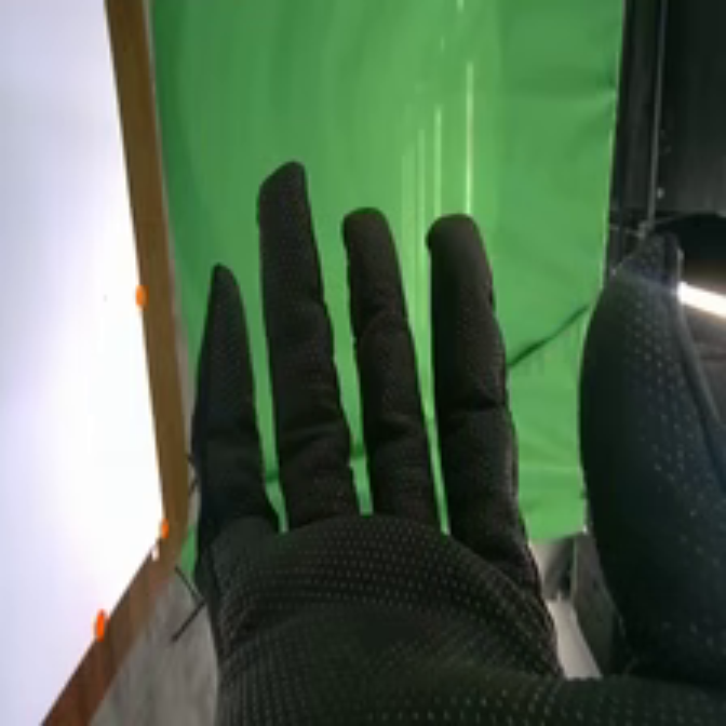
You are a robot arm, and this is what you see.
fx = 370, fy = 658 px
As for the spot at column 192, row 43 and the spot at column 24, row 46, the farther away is the spot at column 192, row 43.
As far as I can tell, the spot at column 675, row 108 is 234.1 cm from the camera.
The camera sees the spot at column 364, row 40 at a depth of 116.1 cm.
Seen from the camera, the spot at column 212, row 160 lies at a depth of 121.3 cm.
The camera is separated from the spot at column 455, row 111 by 118.2 cm.
